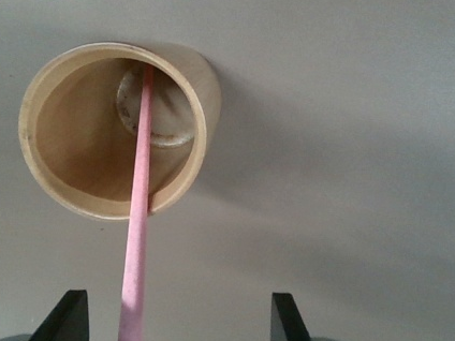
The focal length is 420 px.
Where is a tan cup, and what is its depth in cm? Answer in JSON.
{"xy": [79, 107], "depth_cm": 22.6}
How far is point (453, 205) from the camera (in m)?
0.309
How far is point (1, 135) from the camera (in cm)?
32.3
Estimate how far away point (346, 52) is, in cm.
28.6
